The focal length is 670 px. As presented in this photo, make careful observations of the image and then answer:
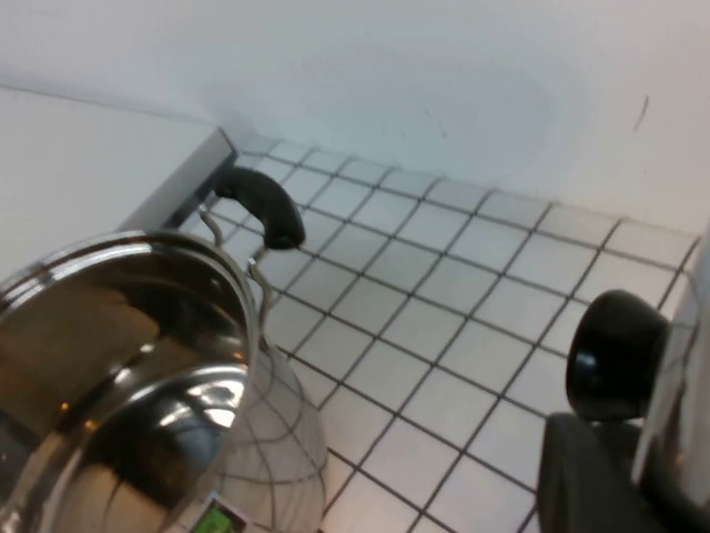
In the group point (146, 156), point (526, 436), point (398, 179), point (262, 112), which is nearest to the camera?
point (526, 436)

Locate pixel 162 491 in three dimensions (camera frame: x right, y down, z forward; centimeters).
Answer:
(-12.3, 13.5, 43.6)

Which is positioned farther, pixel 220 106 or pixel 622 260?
pixel 220 106

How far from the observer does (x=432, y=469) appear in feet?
1.238

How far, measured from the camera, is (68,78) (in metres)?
0.839

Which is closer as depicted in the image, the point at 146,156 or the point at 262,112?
the point at 262,112

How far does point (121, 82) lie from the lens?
2.505ft

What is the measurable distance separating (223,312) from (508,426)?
0.185m

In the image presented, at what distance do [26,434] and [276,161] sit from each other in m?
0.323

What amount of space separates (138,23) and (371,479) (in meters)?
0.491

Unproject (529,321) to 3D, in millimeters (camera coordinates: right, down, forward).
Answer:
(110, 25, 419)

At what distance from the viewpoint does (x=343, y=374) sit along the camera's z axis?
0.441m

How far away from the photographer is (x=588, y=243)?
44.0cm

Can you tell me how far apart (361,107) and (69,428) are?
0.325 meters

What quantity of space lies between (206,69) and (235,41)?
0.231 ft

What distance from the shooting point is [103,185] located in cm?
72.7

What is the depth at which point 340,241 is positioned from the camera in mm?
534

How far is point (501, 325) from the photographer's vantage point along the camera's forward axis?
42.3 centimetres

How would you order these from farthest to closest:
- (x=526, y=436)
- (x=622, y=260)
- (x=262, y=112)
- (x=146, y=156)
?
(x=146, y=156)
(x=262, y=112)
(x=622, y=260)
(x=526, y=436)

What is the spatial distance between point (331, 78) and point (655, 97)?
0.821 ft

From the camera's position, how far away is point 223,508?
0.950 ft

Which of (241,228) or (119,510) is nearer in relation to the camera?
(119,510)

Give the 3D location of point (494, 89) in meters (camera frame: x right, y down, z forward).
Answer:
(0.095, -0.129, 0.456)
